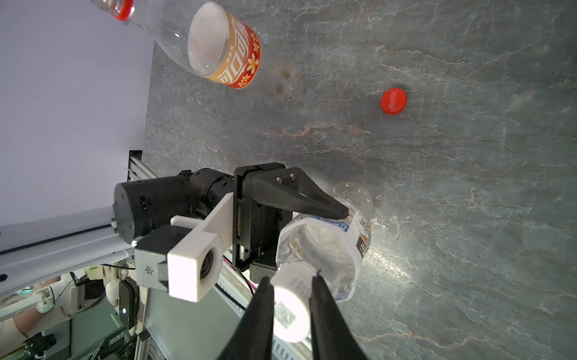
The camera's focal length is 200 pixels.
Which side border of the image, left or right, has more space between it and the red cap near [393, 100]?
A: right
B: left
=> B
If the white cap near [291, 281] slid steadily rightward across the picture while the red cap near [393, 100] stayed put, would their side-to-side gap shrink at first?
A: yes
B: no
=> A
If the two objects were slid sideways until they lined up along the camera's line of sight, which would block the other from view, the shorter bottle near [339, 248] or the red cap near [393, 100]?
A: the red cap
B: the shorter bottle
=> B
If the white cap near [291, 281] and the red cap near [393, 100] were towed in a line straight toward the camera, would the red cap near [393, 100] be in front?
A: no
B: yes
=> A
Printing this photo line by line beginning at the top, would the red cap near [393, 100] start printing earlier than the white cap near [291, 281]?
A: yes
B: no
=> A
